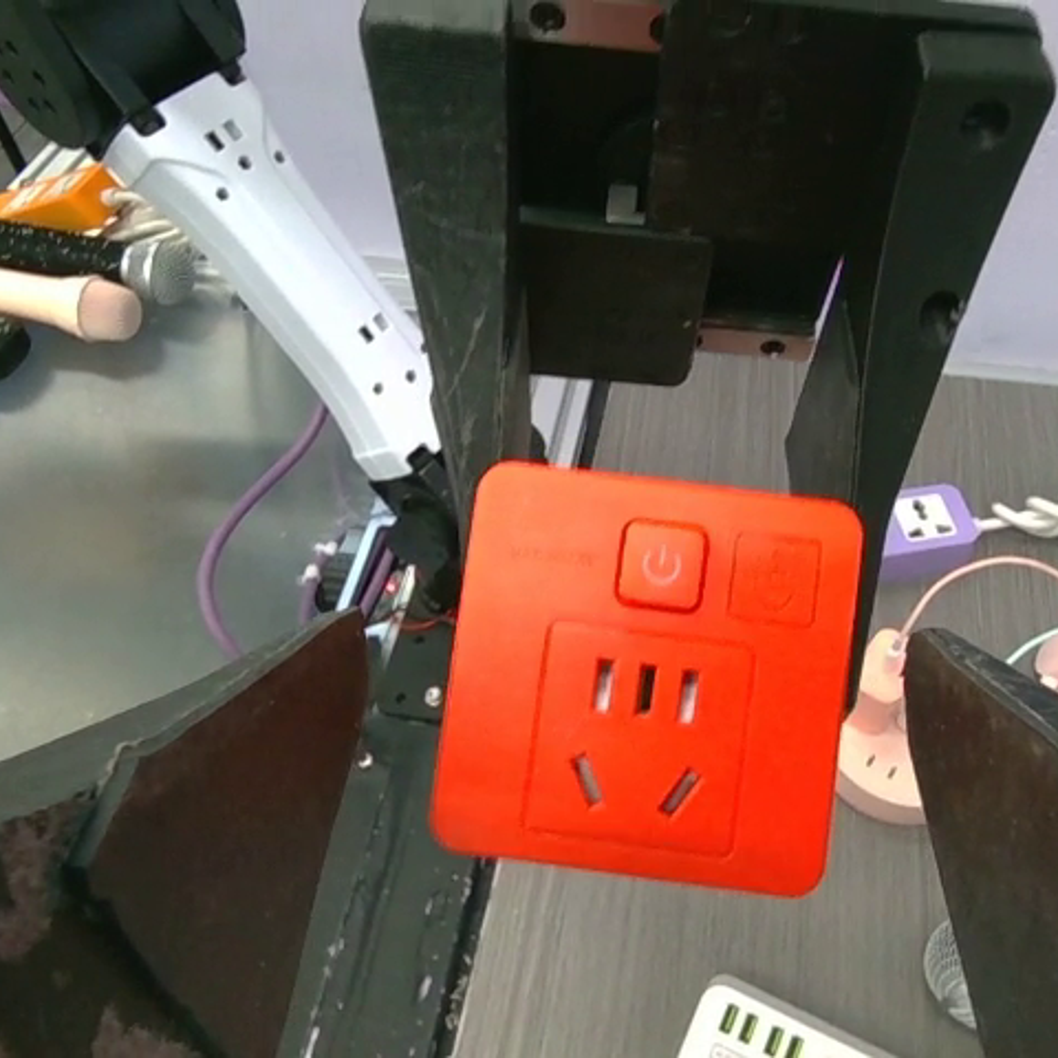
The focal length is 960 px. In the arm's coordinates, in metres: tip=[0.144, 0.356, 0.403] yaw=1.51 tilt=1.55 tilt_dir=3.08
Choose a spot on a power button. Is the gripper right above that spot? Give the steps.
Power button: at (662, 552)
Spot straight below the gripper: (631, 639)
Error right in the image ≈ 0.005 m
Error up in the image ≈ 0.007 m
Image right, in the arm's axes = (cos(yaw), sin(yaw)) = (cos(1.51), sin(1.51)) = (0.061, 0.998)
Image up, in the arm's axes = (-sin(yaw), cos(yaw)) = (-0.998, 0.061)
Move = error right * image right + error up * image up = 0.005 * (0.061, 0.998) + 0.007 * (-0.998, 0.061) = (-0.007, 0.005) m
Target = tip + move = (0.144, 0.356) + (-0.007, 0.005) = (0.137, 0.361) m
Distance to move = sqrt((-0.007)^2 + 0.005^2) = 0.009 m
Lined up (within 0.02 m)? 0.009 < 0.02, so yes
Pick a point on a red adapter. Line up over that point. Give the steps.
Red adapter: at (655, 616)
Spot straight below the gripper: (631, 639)
Error right in the image ≈ 0.003 m
Error up in the image ≈ -0.001 m
Image right, in the arm's axes = (cos(yaw), sin(yaw)) = (cos(1.51), sin(1.51)) = (0.061, 0.998)
Image up, in the arm's axes = (-sin(yaw), cos(yaw)) = (-0.998, 0.061)
Move = error right * image right + error up * image up = 0.003 * (0.061, 0.998) + (-0.001) * (-0.998, 0.061) = (0.001, 0.003) m
Target = tip + move = (0.144, 0.356) + (0.001, 0.003) = (0.145, 0.359) m
Distance to move = sqrt(0.001^2 + 0.003^2) = 0.003 m
Already lined up (within 0.02 m)? 0.003 < 0.02, so yes
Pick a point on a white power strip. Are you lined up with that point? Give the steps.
White power strip: at (739, 1015)
Spot straight below the gripper: (631, 639)
Error right in the image ≈ 0.055 m
Error up in the image ≈ 0.015 m, after correcting for the viewing angle (in raw pixels, the point is below the landing spot)
Image right, in the arm's axes = (cos(yaw), sin(yaw)) = (cos(1.51), sin(1.51)) = (0.061, 0.998)
Image up, in the arm's axes = (-sin(yaw), cos(yaw)) = (-0.998, 0.061)
Move = error right * image right + error up * image up = 0.055 * (0.061, 0.998) + 0.015 * (-0.998, 0.061) = (-0.012, 0.056) m
Target = tip + move = (0.144, 0.356) + (-0.012, 0.056) = (0.132, 0.412) m
Distance to move = sqrt((-0.012)^2 + 0.056^2) = 0.057 m
Lined up (within 0.02 m)? 0.057 >= 0.02, so no
